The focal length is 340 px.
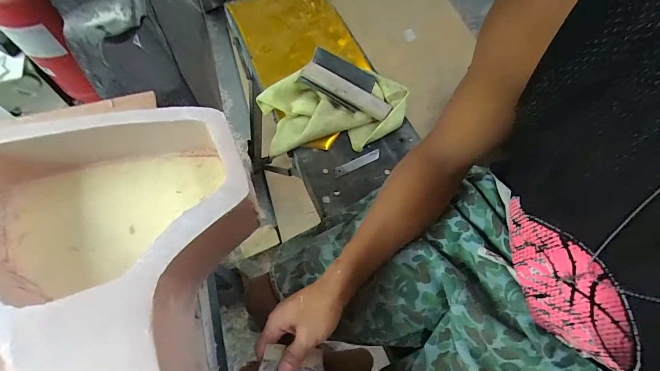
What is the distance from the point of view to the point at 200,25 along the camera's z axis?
139.4 cm

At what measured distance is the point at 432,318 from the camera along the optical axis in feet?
1.54

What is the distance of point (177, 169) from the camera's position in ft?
1.72

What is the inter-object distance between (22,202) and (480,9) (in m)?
2.20

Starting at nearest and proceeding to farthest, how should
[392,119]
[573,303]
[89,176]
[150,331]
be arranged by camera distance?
[573,303]
[150,331]
[89,176]
[392,119]

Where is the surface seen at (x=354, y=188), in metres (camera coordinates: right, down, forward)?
(0.047, 0.006, 0.649)

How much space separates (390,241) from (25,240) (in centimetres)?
50.3

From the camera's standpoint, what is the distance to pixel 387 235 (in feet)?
1.53

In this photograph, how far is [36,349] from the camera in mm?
341

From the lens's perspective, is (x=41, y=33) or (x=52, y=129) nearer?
(x=52, y=129)

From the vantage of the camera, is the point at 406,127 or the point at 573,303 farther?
the point at 406,127

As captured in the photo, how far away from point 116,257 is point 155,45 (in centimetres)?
56.8

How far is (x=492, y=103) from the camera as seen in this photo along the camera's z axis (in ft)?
1.09

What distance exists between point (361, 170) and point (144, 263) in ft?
1.33

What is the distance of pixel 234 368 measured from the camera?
1.10m

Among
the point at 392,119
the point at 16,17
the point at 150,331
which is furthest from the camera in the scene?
the point at 16,17

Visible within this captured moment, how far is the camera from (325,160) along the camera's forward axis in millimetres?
665

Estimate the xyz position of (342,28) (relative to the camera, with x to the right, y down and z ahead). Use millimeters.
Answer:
(32, -384, 827)

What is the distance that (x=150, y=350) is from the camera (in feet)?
1.14

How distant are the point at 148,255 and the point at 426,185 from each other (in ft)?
1.16

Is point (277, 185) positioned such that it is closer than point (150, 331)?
No

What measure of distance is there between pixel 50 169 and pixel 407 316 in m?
0.56

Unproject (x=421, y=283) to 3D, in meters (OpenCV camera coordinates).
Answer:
(0.125, 0.134, 0.461)
